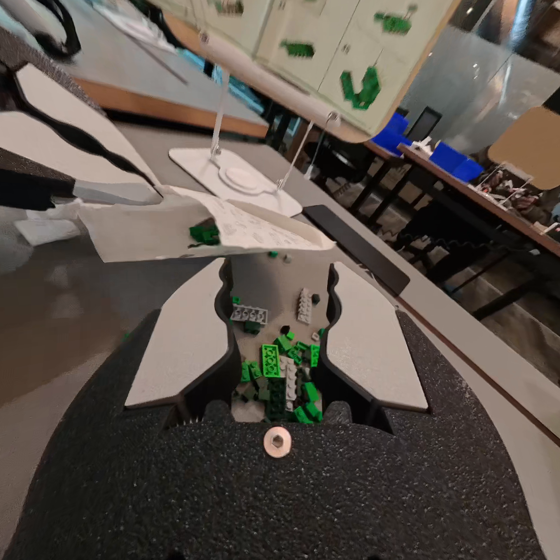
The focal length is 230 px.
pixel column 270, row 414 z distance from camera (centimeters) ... 18.9
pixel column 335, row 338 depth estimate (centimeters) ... 7.9
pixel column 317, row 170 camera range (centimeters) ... 293.7
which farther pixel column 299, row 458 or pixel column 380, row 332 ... pixel column 380, row 332
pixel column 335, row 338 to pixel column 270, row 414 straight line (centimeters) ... 14.4
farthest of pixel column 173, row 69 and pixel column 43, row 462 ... pixel column 173, row 69
